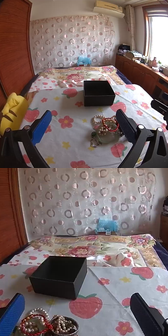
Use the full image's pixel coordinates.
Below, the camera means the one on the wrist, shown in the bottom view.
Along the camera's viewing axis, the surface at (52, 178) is 74.4 in out.
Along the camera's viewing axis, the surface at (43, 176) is 74.1 in out.
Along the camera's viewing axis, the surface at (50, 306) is 11.3 in out.
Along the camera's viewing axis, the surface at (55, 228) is 89.2 in out.
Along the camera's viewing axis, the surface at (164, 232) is 72.4 in out.
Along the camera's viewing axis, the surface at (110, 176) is 70.4 in out.
